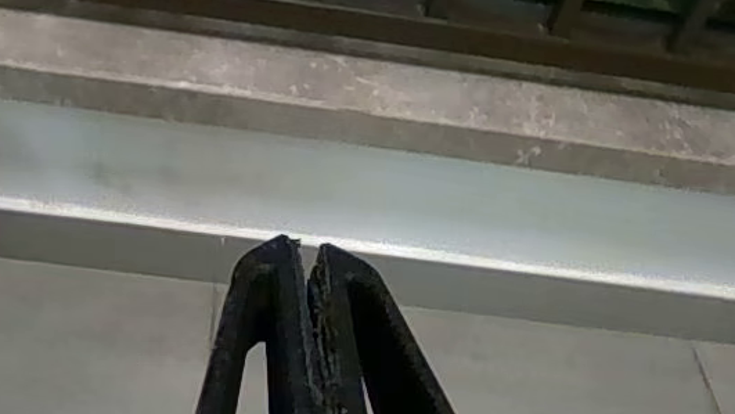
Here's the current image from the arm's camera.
farthest of the stone sill at x=309, y=93 and pixel x=721, y=326 ... pixel x=721, y=326
pixel x=677, y=201 depth from viewpoint ... 1.051m
pixel x=36, y=262 camera distance ... 1.009m
estimated depth of pixel x=8, y=266 ... 0.998m
point-to-point distance the stone sill at x=309, y=93–pixel x=706, y=225 ... 0.489m
camera-to-pixel x=706, y=225 distance ... 1.075m
pixel x=551, y=201 camera depth ... 1.035m
